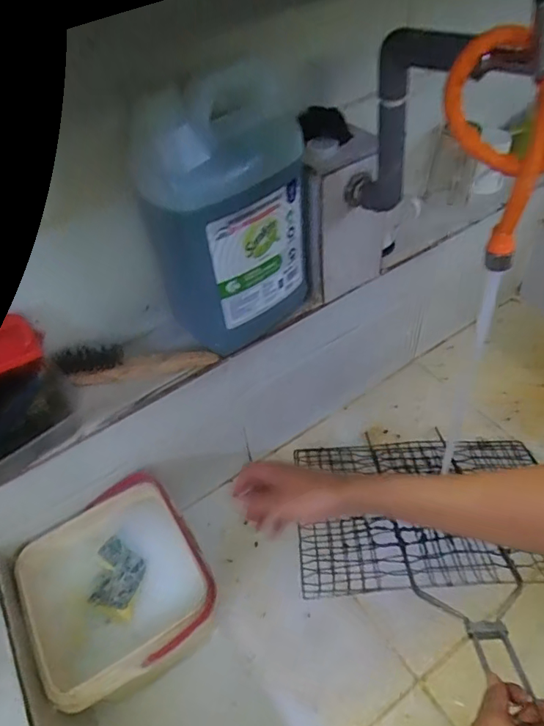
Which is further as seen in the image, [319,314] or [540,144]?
[319,314]

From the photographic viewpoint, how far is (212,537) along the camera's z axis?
0.776 metres

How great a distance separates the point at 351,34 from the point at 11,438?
1.773 feet

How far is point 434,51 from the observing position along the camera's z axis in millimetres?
398

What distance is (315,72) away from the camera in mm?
540

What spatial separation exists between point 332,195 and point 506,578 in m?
0.508

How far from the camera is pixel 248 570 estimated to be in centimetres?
75.0

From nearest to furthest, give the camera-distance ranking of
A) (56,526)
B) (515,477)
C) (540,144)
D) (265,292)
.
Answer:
(540,144)
(515,477)
(265,292)
(56,526)

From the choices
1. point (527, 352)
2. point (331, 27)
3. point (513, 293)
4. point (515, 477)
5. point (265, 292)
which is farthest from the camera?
point (513, 293)

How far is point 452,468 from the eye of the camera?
2.554ft

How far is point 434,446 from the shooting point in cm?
82.7

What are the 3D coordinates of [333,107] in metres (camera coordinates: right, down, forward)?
(0.074, -0.306, 0.581)

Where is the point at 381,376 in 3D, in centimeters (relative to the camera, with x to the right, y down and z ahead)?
(21.7, 2.7, 95.9)

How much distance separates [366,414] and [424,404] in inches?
4.54

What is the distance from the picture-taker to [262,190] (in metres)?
0.492

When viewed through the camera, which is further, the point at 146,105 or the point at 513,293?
the point at 513,293

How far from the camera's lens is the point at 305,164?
549 mm

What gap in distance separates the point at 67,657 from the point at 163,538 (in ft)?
0.568

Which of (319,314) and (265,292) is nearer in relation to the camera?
(265,292)

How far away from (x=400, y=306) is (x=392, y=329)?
6.4 cm

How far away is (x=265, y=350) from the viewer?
0.688 m

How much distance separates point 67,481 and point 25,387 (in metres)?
0.137

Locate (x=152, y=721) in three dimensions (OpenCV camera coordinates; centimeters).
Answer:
(-15.4, 46.4, 62.9)
